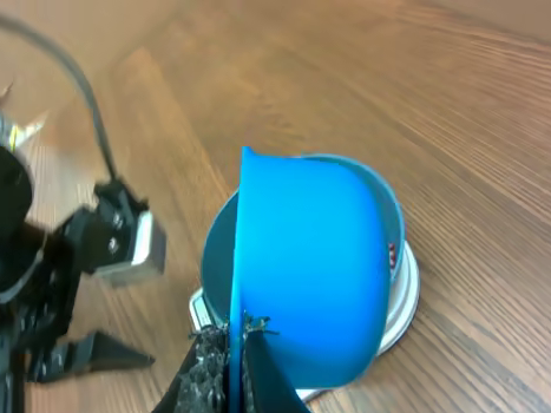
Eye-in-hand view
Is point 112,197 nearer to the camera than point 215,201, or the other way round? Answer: Point 112,197
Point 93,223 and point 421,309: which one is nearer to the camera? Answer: Point 93,223
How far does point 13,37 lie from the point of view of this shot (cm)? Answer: ~83.7 cm
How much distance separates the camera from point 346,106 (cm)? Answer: ~51.1 cm
